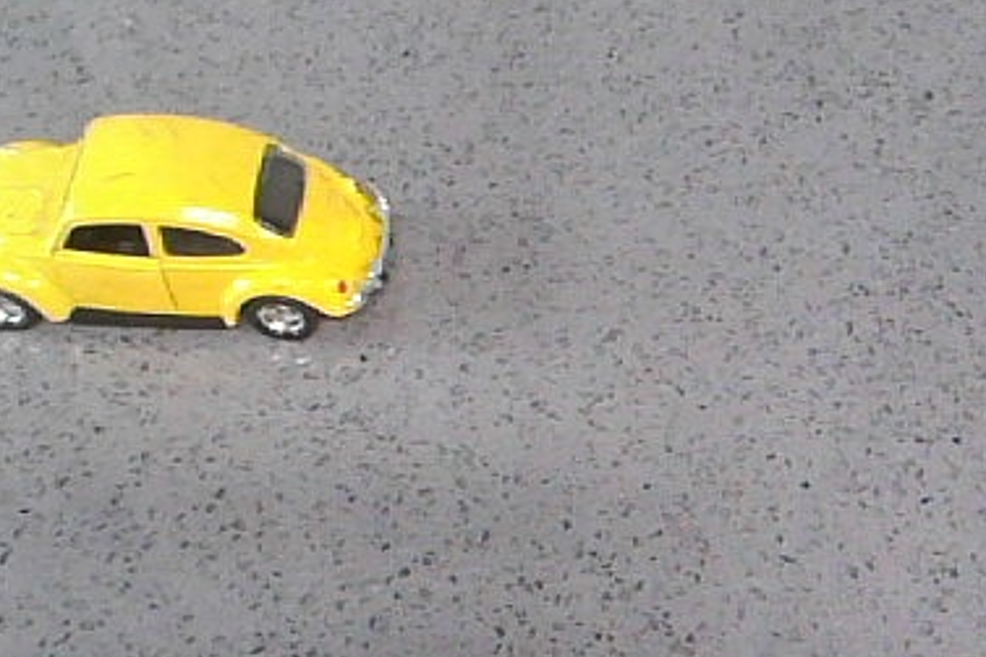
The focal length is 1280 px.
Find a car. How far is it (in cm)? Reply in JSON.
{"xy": [160, 218], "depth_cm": 30.4}
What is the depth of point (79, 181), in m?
0.31
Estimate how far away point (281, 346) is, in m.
0.33
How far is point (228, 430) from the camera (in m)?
0.32
